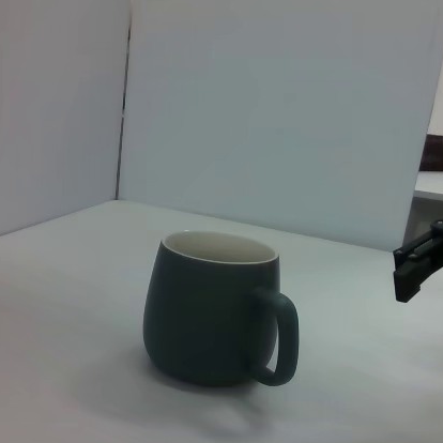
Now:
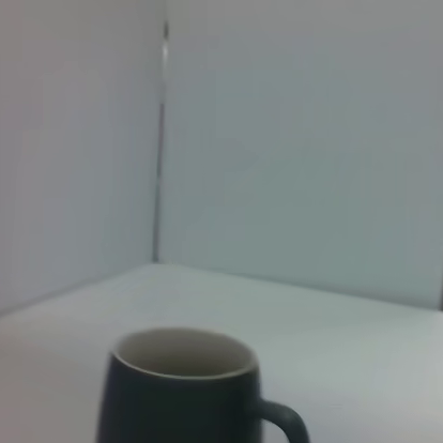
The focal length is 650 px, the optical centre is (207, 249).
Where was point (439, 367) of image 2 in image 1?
[400, 312]
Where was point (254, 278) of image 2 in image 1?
[218, 219]
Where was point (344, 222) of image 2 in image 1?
[311, 163]
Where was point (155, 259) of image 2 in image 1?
[116, 197]
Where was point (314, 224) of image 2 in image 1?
[281, 165]
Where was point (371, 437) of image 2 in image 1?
[334, 380]
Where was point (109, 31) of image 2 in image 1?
out of view
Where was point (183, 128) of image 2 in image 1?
[149, 59]
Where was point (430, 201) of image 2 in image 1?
[399, 145]
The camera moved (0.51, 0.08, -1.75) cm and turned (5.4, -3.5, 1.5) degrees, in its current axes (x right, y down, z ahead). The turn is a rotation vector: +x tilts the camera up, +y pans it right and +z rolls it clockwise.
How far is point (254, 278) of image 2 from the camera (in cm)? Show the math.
In image 1: (218, 219)
Lens distortion: small
With the camera's turn undone = (218, 219) rotated by (-5.4, 3.5, -1.5) degrees = (258, 280)
Shift in x = 258 - 254 = 4 px, too small to triangulate
Estimated depth ≈ 91.1 cm
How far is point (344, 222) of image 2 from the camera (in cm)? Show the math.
In image 1: (311, 163)
Lens distortion: small
With the camera's turn undone = (311, 163) rotated by (-5.4, 3.5, -1.5) degrees = (350, 221)
Shift in x = 350 - 344 = 6 px, too small to triangulate
Estimated depth ≈ 85.4 cm
